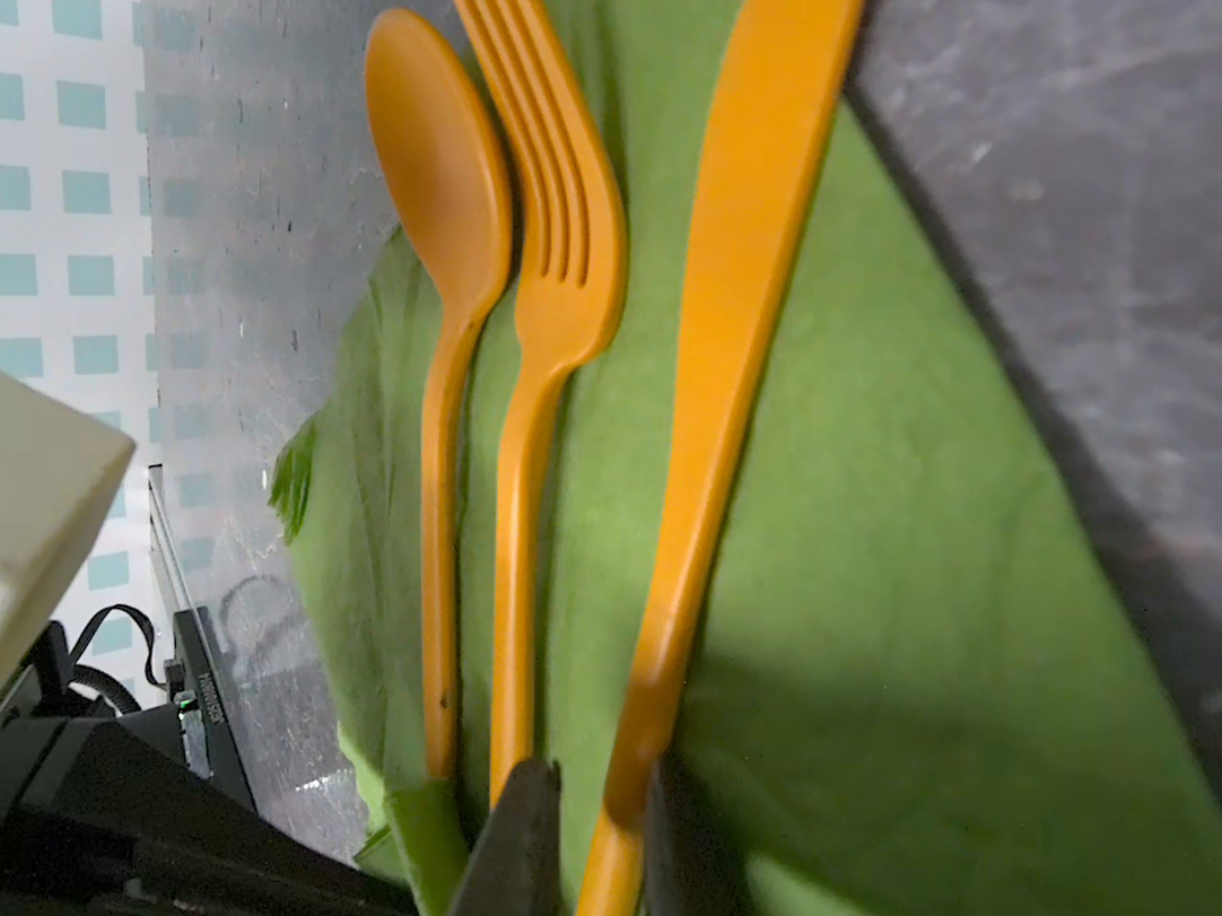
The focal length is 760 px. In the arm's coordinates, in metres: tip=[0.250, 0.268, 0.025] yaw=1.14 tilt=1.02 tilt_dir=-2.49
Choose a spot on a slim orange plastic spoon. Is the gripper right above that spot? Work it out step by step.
Slim orange plastic spoon: pixel (441, 175)
Going straight down, the gripper lands at: (622, 800)
Gap right in the image ≈ -0.042 m
Gap up in the image ≈ 0.079 m
Image right, in the arm's axes = (cos(yaw), sin(yaw)) = (cos(1.14), sin(1.14)) = (0.418, 0.909)
Image up, in the arm's axes = (-sin(yaw), cos(yaw)) = (-0.909, 0.418)
Move = gap right * image right + gap up * image up = -0.042 * (0.418, 0.909) + 0.079 * (-0.909, 0.418) = (-0.089, -0.005) m
Target = tip + move = (0.250, 0.268) + (-0.089, -0.005) = (0.161, 0.263) m
Length of the move = sqrt((-0.089)^2 + (-0.005)^2) = 0.089 m
Lined up (within 0.02 m)? 0.089 >= 0.02, so no
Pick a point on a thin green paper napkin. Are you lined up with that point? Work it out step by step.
Thin green paper napkin: pixel (887, 493)
Going straight down, the gripper lands at: (622, 800)
Gap right in the image ≈ 0.034 m
Gap up in the image ≈ 0.042 m
Image right, in the arm's axes = (cos(yaw), sin(yaw)) = (cos(1.14), sin(1.14)) = (0.418, 0.909)
Image up, in the arm's axes = (-sin(yaw), cos(yaw)) = (-0.909, 0.418)
Move = gap right * image right + gap up * image up = 0.034 * (0.418, 0.909) + 0.042 * (-0.909, 0.418) = (-0.024, 0.048) m
Target = tip + move = (0.250, 0.268) + (-0.024, 0.048) = (0.226, 0.316) m
Length of the move = sqrt((-0.024)^2 + 0.048^2) = 0.054 m
Lined up (within 0.02 m)? 0.054 >= 0.02, so no
